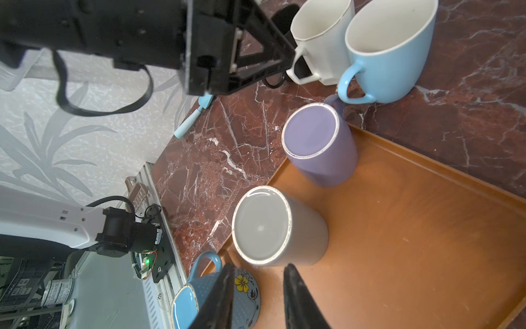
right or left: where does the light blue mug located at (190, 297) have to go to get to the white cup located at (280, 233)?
right
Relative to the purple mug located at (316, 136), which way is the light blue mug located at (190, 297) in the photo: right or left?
left
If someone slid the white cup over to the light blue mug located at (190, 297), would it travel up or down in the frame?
down
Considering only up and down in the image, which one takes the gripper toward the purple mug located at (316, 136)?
up
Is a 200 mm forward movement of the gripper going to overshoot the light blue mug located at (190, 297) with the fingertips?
yes
